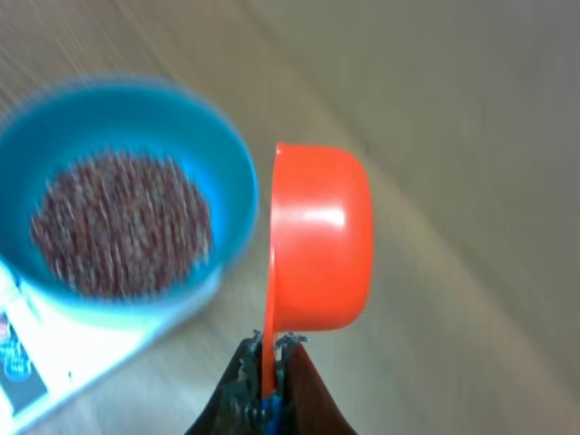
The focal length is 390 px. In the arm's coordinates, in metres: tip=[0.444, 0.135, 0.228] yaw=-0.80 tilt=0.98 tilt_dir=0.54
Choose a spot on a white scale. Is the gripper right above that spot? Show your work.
White scale: pixel (16, 355)
Where the gripper would land: (180, 408)
Error right in the image ≈ -0.113 m
Error up in the image ≈ 0.027 m
Image right, in the arm's axes = (cos(yaw), sin(yaw)) = (cos(-0.80), sin(-0.80)) = (0.697, -0.717)
Image up, in the arm's axes = (-sin(yaw), cos(yaw)) = (0.717, 0.697)
Move = error right × image right + error up × image up = -0.113 × (0.697, -0.717) + 0.027 × (0.717, 0.697) = (-0.059, 0.100) m
Target = tip + move = (0.444, 0.135) + (-0.059, 0.100) = (0.385, 0.235) m
Length of the move = √((-0.059)² + 0.100²) = 0.116 m
Lined up (within 0.02 m)? 0.116 ≥ 0.02, so no
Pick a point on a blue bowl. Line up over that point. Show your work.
Blue bowl: pixel (134, 115)
Where the gripper would land: (180, 408)
Error right in the image ≈ -0.068 m
Error up in the image ≈ 0.200 m
Image right, in the arm's axes = (cos(yaw), sin(yaw)) = (cos(-0.80), sin(-0.80)) = (0.697, -0.717)
Image up, in the arm's axes = (-sin(yaw), cos(yaw)) = (0.717, 0.697)
Move = error right × image right + error up × image up = -0.068 × (0.697, -0.717) + 0.200 × (0.717, 0.697) = (0.096, 0.188) m
Target = tip + move = (0.444, 0.135) + (0.096, 0.188) = (0.540, 0.323) m
Length of the move = √(0.096² + 0.188²) = 0.211 m
Lined up to begin with (within 0.02 m)? 0.211 ≥ 0.02, so no
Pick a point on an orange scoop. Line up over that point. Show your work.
Orange scoop: pixel (320, 265)
Where the gripper would land: (180, 408)
Error right in the image ≈ 0.009 m
Error up in the image ≈ 0.023 m
Image right, in the arm's axes = (cos(yaw), sin(yaw)) = (cos(-0.80), sin(-0.80)) = (0.697, -0.717)
Image up, in the arm's axes = (-sin(yaw), cos(yaw)) = (0.717, 0.697)
Move = error right × image right + error up × image up = 0.009 × (0.697, -0.717) + 0.023 × (0.717, 0.697) = (0.023, 0.010) m
Target = tip + move = (0.444, 0.135) + (0.023, 0.010) = (0.467, 0.145) m
Length of the move = √(0.023² + 0.010²) = 0.025 m
Lined up to begin with (within 0.02 m)? 0.025 ≥ 0.02, so no
